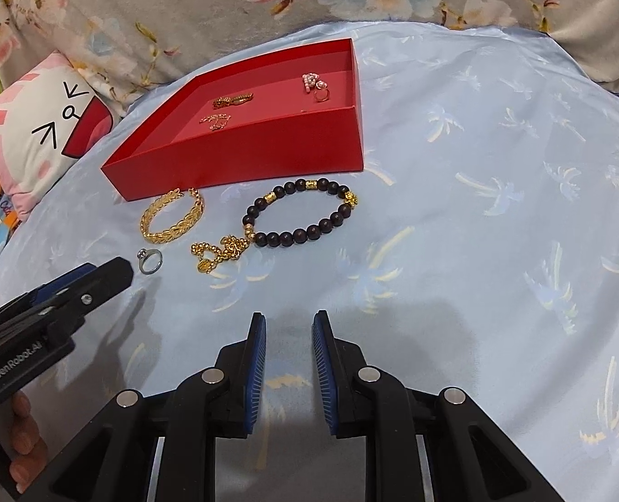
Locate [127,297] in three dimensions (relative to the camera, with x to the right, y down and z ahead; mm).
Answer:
(-127, 33, 166)

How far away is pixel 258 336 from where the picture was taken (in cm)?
10.1

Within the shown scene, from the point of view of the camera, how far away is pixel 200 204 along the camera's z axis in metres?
0.203

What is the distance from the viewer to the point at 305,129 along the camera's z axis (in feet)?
0.553

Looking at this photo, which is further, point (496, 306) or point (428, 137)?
point (428, 137)

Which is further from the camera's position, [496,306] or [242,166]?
[242,166]

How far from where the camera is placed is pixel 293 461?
91 mm

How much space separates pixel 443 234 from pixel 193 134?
0.994 ft

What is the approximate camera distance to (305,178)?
0.200 meters

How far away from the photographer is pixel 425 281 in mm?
130

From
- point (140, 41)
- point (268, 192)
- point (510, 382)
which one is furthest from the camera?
point (140, 41)

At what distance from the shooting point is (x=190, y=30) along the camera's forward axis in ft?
1.326

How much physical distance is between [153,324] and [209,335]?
0.043m

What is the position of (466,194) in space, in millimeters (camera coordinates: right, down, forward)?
(100, -36, 158)

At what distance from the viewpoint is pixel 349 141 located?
0.565 ft

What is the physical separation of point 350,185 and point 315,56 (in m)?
0.256

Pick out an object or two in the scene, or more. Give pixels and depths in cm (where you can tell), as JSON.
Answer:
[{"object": "gold bangle", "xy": [172, 217]}, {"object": "gold chain", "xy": [221, 253]}, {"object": "dark bead bracelet", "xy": [301, 213]}, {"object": "red tray", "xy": [241, 161], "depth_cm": 19.6}, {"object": "silver ring", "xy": [149, 261]}, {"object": "pink cat pillow", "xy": [36, 138]}]

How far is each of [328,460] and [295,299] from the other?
8.0cm
